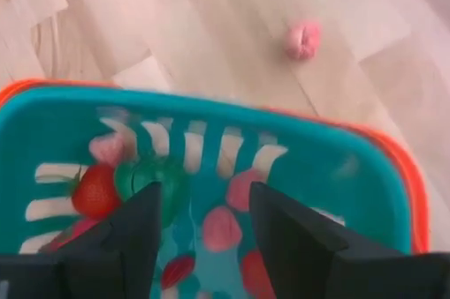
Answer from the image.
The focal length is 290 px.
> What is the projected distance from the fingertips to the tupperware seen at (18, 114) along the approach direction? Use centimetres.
5.3 cm
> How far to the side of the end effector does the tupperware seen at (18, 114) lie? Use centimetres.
Left by 10.0 cm
